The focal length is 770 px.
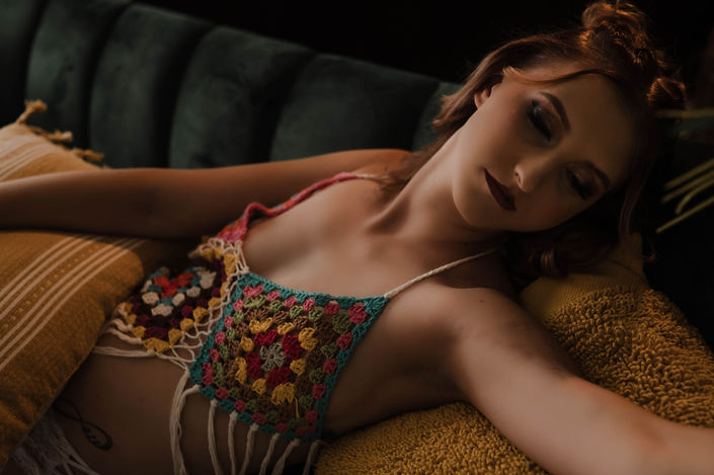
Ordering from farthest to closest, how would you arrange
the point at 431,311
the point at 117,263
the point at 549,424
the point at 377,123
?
the point at 377,123 → the point at 117,263 → the point at 431,311 → the point at 549,424

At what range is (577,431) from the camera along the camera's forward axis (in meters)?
0.73

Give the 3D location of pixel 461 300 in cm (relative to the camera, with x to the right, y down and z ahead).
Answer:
(12, 7, 91)

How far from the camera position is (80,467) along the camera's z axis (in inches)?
40.8

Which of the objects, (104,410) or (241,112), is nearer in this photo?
(104,410)

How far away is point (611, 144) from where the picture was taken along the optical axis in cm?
92

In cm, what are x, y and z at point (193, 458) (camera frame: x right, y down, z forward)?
(-22, 29, 102)

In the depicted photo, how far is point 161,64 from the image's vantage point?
1675 mm

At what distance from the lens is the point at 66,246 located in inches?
44.8

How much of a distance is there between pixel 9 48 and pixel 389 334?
1.48 metres

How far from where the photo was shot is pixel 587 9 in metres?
1.10

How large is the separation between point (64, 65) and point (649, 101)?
1.40 m

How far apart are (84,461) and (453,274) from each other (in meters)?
0.56

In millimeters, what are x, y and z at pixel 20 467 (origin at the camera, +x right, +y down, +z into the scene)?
(-459, 315, 1065)

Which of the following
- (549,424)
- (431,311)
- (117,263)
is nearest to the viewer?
(549,424)

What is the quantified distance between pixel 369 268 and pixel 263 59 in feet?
2.31

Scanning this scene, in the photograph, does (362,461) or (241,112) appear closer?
(362,461)

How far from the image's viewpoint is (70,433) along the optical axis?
3.45ft

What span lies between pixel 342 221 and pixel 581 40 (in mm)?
402

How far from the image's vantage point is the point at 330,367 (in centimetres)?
95

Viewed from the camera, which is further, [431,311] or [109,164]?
[109,164]

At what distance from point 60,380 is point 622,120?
796mm

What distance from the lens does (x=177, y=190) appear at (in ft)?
3.92
